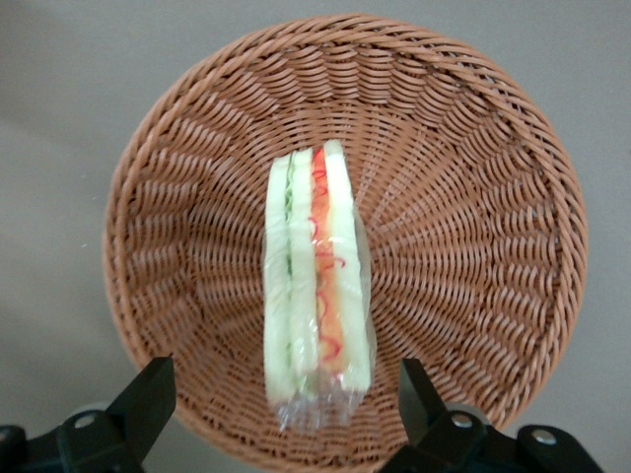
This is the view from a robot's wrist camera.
Give a pixel on the basket, and its distance along the optical axis in m.
<463, 188>, 0.259 m
What distance is the spot at pixel <282, 56> from the camera at?
0.218 m
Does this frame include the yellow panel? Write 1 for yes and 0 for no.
0
